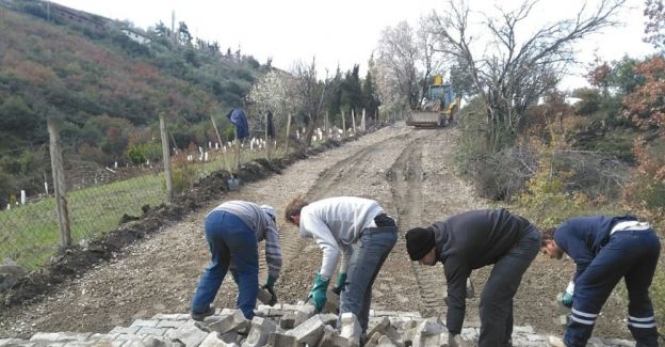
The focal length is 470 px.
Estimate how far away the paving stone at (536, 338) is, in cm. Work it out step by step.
Endpoints: (527, 338), (545, 337)
Actual size: about 16.5 cm
Size in the image = sqrt((545 - 527)^2 + (338 - 337)^2) = 18 px
Depth = focal length * actual size / size in the image = 470 * 16.5 / 18 = 430.8 cm
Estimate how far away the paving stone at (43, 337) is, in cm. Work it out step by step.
Endpoints: (32, 336), (60, 336)
Actual size: about 25.3 cm
Size in the image = 60 - 32 = 28 px
Depth = focal length * actual size / size in the image = 470 * 25.3 / 28 = 424.7 cm
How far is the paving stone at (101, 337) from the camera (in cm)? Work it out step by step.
Endpoints: (91, 337), (115, 338)
Actual size: about 20.2 cm
Size in the image = sqrt((115 - 91)^2 + (338 - 337)^2) = 24 px
Depth = focal length * actual size / size in the image = 470 * 20.2 / 24 = 395.6 cm
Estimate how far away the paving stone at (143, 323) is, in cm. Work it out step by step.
Endpoints: (132, 322), (157, 323)
Actual size: about 23.4 cm
Size in the image = sqrt((157 - 132)^2 + (323 - 322)^2) = 25 px
Depth = focal length * actual size / size in the image = 470 * 23.4 / 25 = 439.9 cm
